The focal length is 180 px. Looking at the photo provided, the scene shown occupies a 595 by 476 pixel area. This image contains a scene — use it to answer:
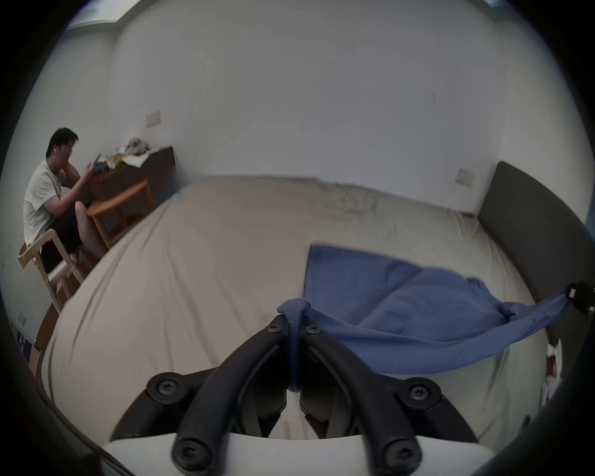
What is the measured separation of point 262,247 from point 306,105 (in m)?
0.757

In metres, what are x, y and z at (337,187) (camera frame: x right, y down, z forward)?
(0.210, -0.274, 0.909)

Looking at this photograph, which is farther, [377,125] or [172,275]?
[377,125]

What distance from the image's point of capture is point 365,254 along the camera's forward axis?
504 mm

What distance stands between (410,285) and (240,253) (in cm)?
48.3

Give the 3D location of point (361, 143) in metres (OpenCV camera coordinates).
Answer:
(0.339, -0.509, 0.814)

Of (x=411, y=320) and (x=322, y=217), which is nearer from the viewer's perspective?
(x=411, y=320)

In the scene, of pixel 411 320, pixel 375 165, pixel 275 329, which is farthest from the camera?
pixel 375 165

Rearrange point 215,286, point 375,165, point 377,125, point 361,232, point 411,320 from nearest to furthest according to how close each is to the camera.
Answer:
point 411,320, point 215,286, point 361,232, point 377,125, point 375,165

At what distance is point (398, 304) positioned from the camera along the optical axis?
13.85 inches

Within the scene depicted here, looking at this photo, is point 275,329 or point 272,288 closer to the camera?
point 275,329

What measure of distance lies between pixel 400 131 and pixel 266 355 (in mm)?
1071

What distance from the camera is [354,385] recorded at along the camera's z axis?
4.5 cm

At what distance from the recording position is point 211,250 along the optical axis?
486 mm

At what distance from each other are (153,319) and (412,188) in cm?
129.5

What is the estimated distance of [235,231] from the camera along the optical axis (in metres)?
0.567

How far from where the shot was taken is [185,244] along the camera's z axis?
500 mm

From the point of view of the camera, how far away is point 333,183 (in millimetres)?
963

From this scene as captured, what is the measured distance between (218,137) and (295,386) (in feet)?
3.840

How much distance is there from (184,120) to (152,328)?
3.902ft

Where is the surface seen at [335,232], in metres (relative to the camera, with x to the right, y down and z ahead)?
(0.130, -0.021, 0.595)

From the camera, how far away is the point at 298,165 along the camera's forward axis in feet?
3.108

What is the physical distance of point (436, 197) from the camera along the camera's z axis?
895mm
